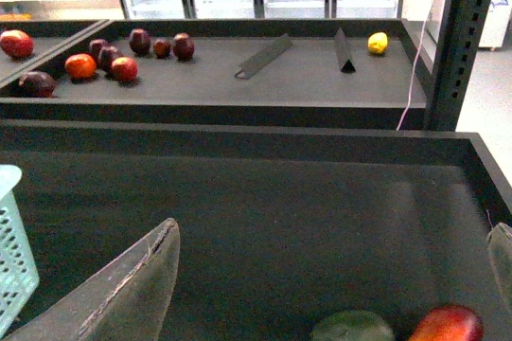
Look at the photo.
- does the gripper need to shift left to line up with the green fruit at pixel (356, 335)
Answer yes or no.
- No
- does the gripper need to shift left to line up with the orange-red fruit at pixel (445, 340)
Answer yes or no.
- No
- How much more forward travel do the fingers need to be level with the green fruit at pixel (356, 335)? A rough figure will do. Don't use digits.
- Twenty-one centimetres
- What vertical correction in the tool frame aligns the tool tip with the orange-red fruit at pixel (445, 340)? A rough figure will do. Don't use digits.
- Down: thirty-five centimetres
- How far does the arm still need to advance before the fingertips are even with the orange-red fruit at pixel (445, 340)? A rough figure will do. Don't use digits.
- Twenty centimetres
